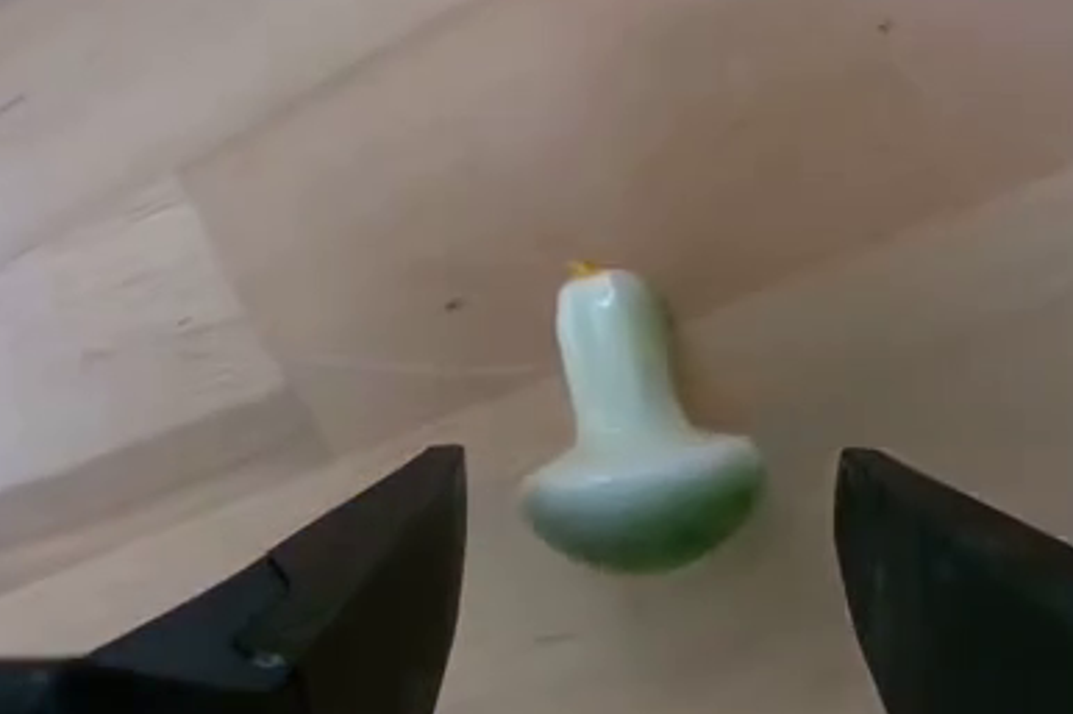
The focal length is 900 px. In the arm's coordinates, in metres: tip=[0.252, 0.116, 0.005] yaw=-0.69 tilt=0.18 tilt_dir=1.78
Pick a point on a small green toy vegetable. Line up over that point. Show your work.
Small green toy vegetable: pixel (635, 504)
Where the gripper would land: (625, 490)
Gap right in the image ≈ 0.002 m
Gap up in the image ≈ 0.001 m
Image right, in the arm's axes = (cos(yaw), sin(yaw)) = (cos(-0.69), sin(-0.69)) = (0.771, -0.637)
Image up, in the arm's axes = (-sin(yaw), cos(yaw)) = (0.637, 0.771)
Move = gap right × image right + gap up × image up = 0.002 × (0.771, -0.637) + 0.001 × (0.637, 0.771) = (0.002, -0.001) m
Target = tip + move = (0.252, 0.116) + (0.002, -0.001) = (0.254, 0.115) m
Length of the move = √(0.002² + (-0.001)²) = 0.002 m
Already lined up (within 0.02 m)? 0.002 < 0.02, so yes
